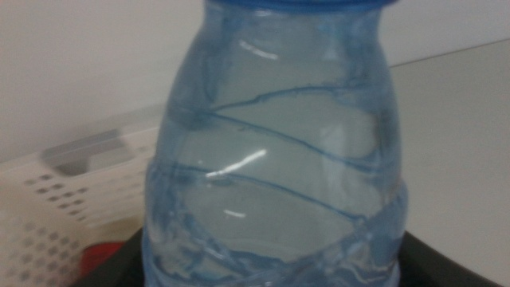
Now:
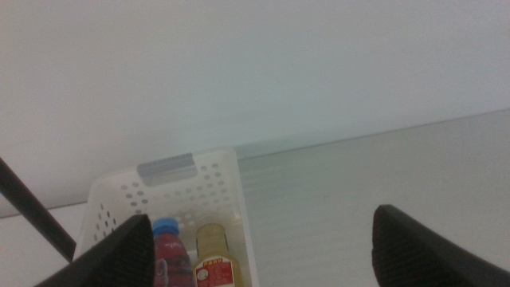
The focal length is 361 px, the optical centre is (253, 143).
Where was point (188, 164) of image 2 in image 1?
[115, 147]
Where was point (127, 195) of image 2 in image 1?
[39, 191]
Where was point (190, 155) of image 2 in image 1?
[116, 133]
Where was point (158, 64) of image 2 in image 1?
out of view
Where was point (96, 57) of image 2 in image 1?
out of view
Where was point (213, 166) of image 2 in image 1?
[155, 145]
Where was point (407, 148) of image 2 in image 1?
[425, 90]
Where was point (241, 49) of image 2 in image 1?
out of view
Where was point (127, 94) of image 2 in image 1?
[26, 37]
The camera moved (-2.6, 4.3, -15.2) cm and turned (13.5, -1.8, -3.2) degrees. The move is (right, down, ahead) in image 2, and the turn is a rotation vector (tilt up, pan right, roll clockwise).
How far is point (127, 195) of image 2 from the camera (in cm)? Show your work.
Same point in image 1: (39, 191)
Lens distortion: small
Corrected for the turn = (39, 191) rotated by (-13.5, 1.8, 3.2) degrees = (38, 268)
Shift in x = 38 − 127 = -89 px
Pixels from centre = 38 − 253 = -215 px
Depth = (focal length × move right − pixels from centre × move ahead) / shift = (361 × (-2.6) − (-215) × (-15.2)) / (-89) = (-938.6 − 3268) / (-89) = -4206.6 / (-89) = 47.3 cm
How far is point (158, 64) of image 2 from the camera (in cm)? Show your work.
Same point in image 1: out of view, so can't triangulate
Depth by eye ≈ 51.2 cm
